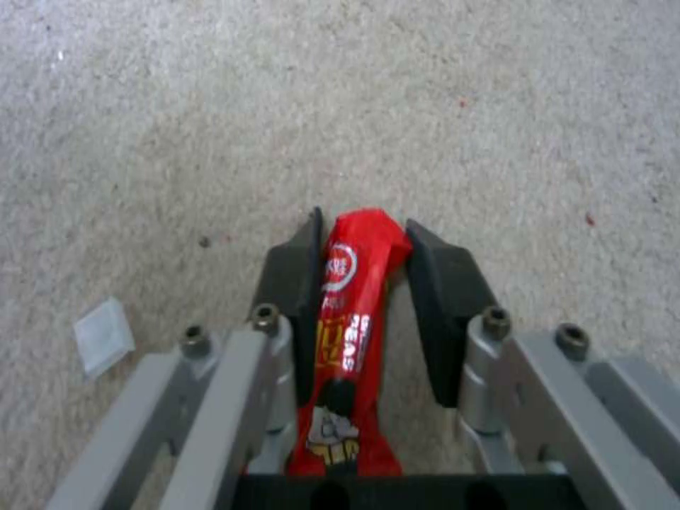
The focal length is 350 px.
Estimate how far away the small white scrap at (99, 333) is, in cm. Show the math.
Actual size ~ 1.7 cm
Edge pixels: (85, 315), (119, 360)
Size in pixels = sqrt((119 - 85)**2 + (360 - 315)**2) = 56 px
Distance from the camera = focal length * actual size / size in pixels = 350 * 1.7 / 56 = 10.6 cm
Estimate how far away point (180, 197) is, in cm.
13.1
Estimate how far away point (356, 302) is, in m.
0.102
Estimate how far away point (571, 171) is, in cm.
14.0
